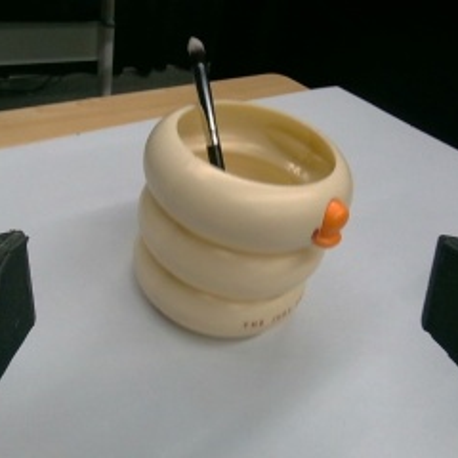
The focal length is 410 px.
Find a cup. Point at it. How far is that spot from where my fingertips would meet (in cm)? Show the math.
Where the fingertips would meet: pixel (222, 253), depth ≈ 11.2 cm
Cup: pixel (243, 224), depth ≈ 17.0 cm
Forward = object depth − fingertip depth = 17.0 − 11.2 = 5.8 cm
Right of the fingertips ≈ 1.4 cm
Down from the fingertips ≈ -0.8 cm
Total distance = √(forward² + right² + down²) = √(5.8² + 1.4² + (-0.8)²) = 6.0 cm
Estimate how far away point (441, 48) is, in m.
1.006
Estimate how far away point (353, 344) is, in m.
0.240
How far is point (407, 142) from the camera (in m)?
0.475
